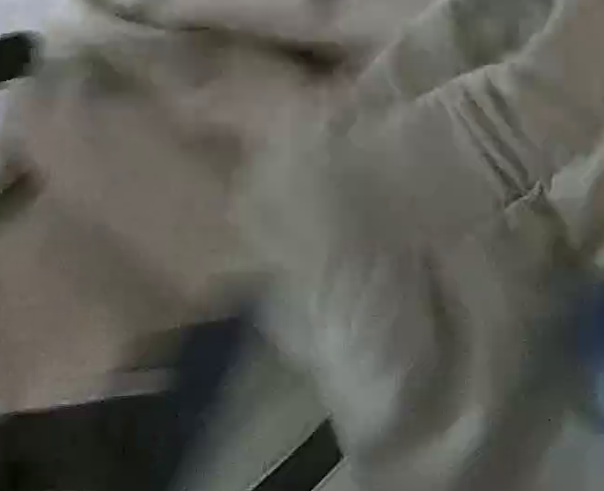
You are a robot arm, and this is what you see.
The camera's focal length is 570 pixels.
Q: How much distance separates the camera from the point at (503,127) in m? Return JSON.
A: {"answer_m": 0.108}
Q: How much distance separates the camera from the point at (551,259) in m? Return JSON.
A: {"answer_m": 0.114}
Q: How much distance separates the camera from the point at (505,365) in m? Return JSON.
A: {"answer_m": 0.108}
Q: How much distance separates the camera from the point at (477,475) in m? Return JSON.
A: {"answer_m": 0.105}
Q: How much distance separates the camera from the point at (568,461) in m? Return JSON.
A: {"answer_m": 0.102}
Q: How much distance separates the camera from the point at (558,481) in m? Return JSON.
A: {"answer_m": 0.101}
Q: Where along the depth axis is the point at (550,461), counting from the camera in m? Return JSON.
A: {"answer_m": 0.103}
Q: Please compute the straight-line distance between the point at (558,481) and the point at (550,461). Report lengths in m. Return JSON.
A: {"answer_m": 0.005}
